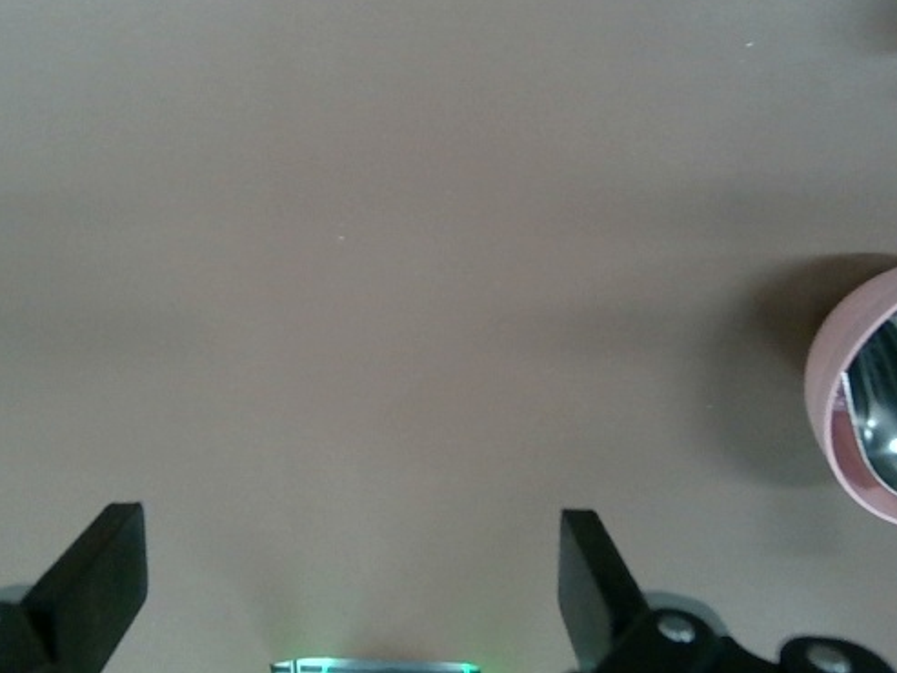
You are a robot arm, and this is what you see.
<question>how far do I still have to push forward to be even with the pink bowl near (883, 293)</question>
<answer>11.2 in more.</answer>
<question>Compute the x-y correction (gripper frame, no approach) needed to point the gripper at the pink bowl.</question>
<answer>12.6 in to the right and 0.4 in up in the gripper frame.</answer>
